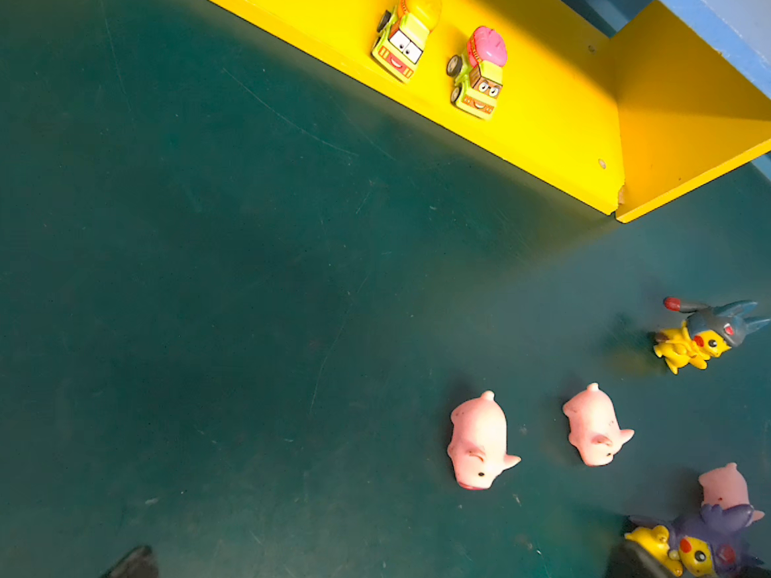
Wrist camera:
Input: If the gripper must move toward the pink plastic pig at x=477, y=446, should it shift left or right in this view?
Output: right
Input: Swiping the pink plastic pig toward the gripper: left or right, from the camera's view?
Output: left
